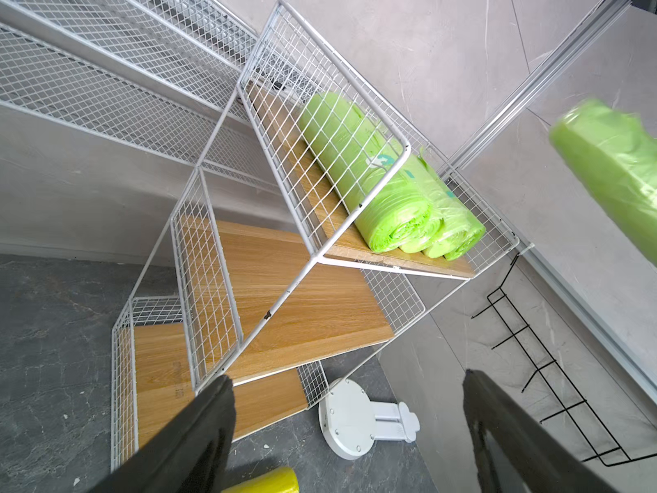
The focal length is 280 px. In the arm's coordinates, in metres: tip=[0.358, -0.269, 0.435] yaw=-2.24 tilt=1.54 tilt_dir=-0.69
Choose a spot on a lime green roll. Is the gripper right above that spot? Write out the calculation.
Lime green roll: at (352, 149)
Where the gripper would land: below the picture
Offset right in the picture: about -0.028 m
Offset up in the picture: about 0.139 m
Picture right, in the arm's axes = (cos(yaw), sin(yaw)) = (cos(-2.24), sin(-2.24)) = (-0.620, -0.784)
Picture up, in the arm's axes = (-sin(yaw), cos(yaw)) = (0.784, -0.620)
Move = offset right * picture right + offset up * picture up = -0.028 * (-0.620, -0.784) + 0.139 * (0.784, -0.620) = (0.126, -0.064) m
Target = tip + move = (0.358, -0.269) + (0.126, -0.064) = (0.484, -0.333) m
Distance to move = sqrt(0.126^2 + (-0.064)^2) = 0.141 m
Lined up (within 0.02 m)? 0.141 >= 0.02, so no
